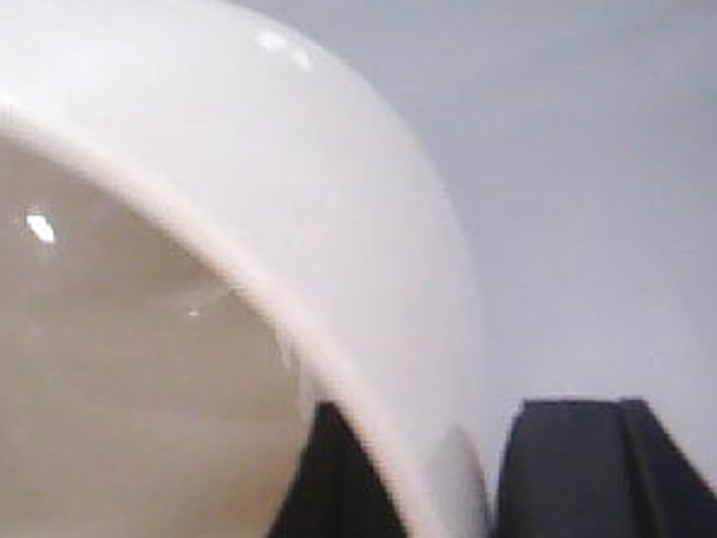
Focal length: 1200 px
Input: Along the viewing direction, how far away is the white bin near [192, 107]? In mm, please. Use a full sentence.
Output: The photo places the white bin near [192, 107] at a depth of 119 mm.
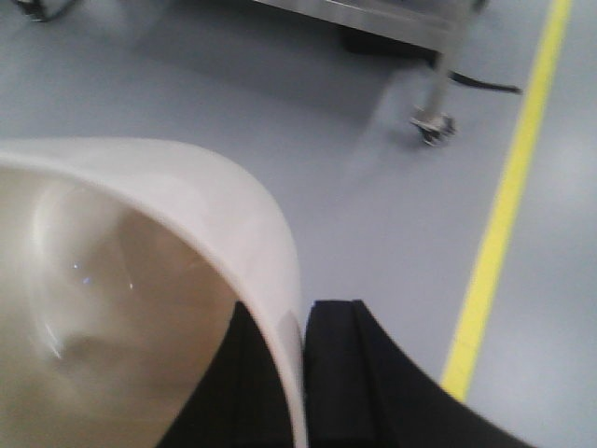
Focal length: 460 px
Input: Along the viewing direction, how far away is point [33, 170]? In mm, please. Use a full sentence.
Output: The photo places point [33, 170] at a depth of 158 mm.
